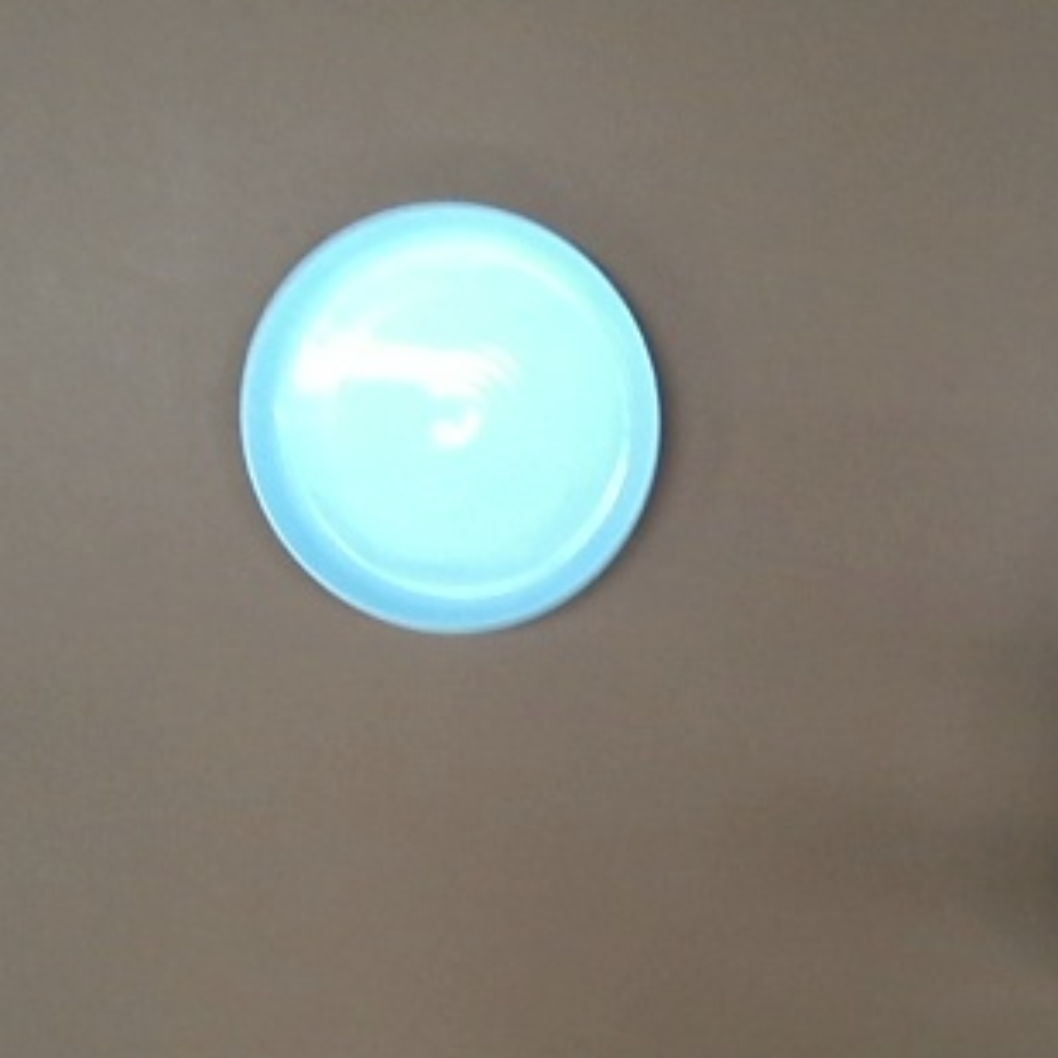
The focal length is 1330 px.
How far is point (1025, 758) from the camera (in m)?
0.62
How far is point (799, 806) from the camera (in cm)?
62.7
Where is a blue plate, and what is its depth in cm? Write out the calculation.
Location: (450, 395)
Edges: (450, 203), (450, 631)
Apparent size = 631 − 203 = 428 px
Actual size ≈ 18.8 cm
Depth = focal length × actual size / apparent size = 1330 × 18.8 / 428 = 58.4 cm
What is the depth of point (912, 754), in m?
0.62
